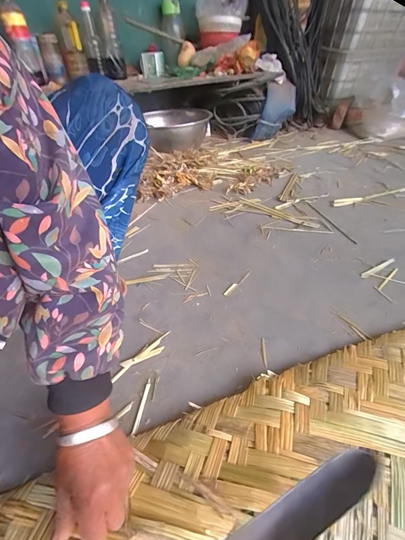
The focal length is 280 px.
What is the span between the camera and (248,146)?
1423 mm

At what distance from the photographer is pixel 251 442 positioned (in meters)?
0.36

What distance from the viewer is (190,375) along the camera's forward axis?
461mm

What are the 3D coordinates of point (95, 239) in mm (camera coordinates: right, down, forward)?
(-103, -29, 269)

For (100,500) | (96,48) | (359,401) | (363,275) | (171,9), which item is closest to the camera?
(100,500)

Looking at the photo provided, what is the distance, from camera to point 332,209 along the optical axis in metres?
0.92

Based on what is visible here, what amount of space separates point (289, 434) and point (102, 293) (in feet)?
1.01

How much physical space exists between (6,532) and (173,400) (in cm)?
23.1

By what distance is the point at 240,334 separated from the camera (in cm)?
52.6

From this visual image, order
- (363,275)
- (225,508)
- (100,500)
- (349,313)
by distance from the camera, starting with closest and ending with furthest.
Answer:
(100,500) < (225,508) < (349,313) < (363,275)

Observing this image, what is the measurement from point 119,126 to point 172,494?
0.44 m

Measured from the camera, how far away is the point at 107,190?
1.175ft

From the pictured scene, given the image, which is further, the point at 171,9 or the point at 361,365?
the point at 171,9

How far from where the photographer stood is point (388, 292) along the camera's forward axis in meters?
0.61

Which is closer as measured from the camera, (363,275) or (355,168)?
(363,275)

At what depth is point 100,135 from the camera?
323mm

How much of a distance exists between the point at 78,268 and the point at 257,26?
172.2cm

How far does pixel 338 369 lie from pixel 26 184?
1.584 feet

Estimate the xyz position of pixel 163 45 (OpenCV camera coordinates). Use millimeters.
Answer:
(-193, -1101, 1405)

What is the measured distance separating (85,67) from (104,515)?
4.916 feet

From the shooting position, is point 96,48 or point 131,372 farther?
point 96,48

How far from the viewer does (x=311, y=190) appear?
1021mm

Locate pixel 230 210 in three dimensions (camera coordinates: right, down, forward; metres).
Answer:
(0.089, -0.189, 0.899)
